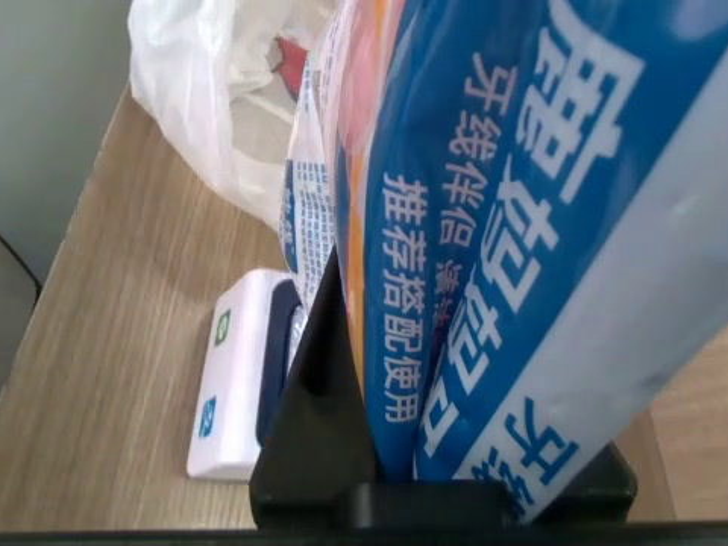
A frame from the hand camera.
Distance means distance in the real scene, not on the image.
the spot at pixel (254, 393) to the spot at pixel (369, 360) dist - 16.5 cm
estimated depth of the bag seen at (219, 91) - 25.2 cm
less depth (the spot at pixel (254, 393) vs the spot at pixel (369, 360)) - the spot at pixel (369, 360)
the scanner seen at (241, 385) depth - 22.2 cm
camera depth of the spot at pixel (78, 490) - 21.0 cm
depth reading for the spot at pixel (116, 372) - 23.7 cm
